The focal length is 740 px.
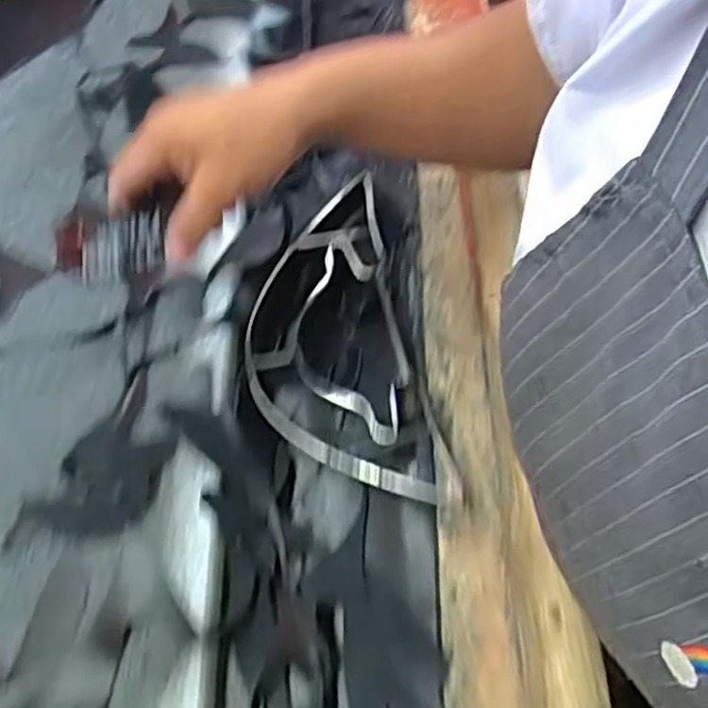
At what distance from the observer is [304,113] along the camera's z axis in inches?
16.58

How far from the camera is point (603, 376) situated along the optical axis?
28.0 cm

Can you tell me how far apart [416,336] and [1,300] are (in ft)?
1.057

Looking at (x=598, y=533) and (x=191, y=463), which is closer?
(x=598, y=533)

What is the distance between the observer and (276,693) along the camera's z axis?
0.462m

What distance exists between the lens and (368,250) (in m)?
0.558

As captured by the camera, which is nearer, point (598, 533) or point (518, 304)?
point (598, 533)

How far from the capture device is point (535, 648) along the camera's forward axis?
428 mm

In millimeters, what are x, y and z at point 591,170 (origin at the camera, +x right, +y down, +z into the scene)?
(96, -74, 300)

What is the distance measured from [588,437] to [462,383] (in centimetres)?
24.6

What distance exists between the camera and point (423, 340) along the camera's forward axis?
55.2 cm

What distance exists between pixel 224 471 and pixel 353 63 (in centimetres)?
26.9

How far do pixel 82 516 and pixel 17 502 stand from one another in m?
0.046

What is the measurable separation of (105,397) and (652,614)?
383 mm

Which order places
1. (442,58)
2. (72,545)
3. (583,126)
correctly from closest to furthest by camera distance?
(583,126) < (442,58) < (72,545)

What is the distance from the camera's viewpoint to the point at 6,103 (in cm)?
66.0

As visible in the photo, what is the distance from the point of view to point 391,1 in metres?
0.710

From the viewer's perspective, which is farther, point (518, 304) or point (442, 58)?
point (442, 58)

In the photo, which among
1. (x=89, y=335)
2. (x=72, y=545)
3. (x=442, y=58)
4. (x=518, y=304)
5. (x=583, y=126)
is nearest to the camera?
(x=583, y=126)

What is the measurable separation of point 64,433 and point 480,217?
0.341 m

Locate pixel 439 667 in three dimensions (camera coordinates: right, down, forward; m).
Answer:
(0.052, 0.192, 0.454)

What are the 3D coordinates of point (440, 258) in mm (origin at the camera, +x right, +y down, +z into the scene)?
(68, -76, 586)

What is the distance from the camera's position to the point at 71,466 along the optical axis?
50.2 centimetres
